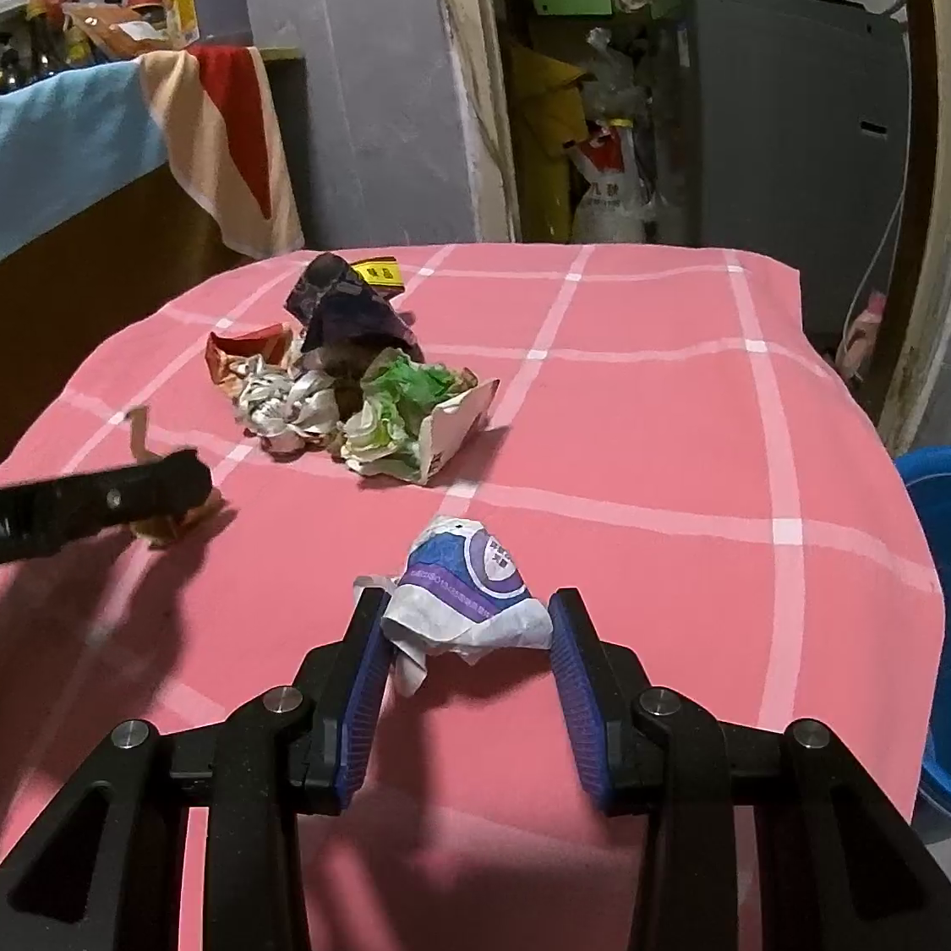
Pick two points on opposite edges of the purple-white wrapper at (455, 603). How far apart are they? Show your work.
Physical size ≈ 3.3 cm
Opposite edges: (430, 524), (475, 662)
Apparent size = √((475 − 430)² + (662 − 524)²) = 145 px
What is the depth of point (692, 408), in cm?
18.5
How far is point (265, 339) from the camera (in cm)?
25.9
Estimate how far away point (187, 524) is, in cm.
17.8
